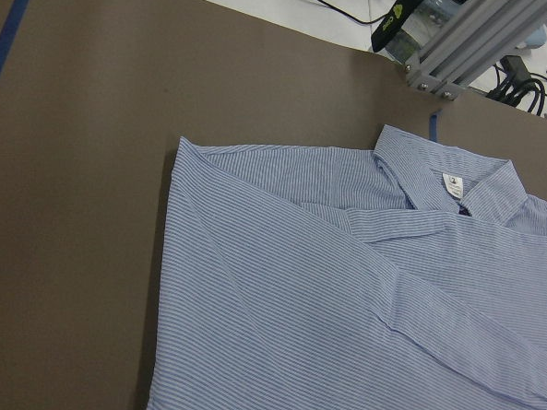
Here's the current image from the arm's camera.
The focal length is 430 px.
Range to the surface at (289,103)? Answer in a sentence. Along the camera's viewing axis, the surface at (289,103) is 40.4 centimetres out.
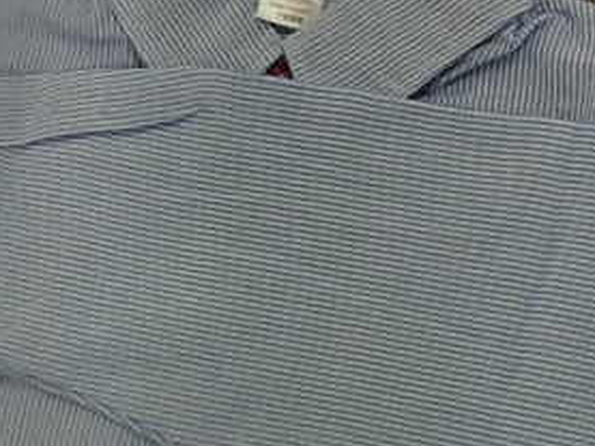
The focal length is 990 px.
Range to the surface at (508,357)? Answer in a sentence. Along the camera's viewing axis, the surface at (508,357) is 36.5 centimetres out.
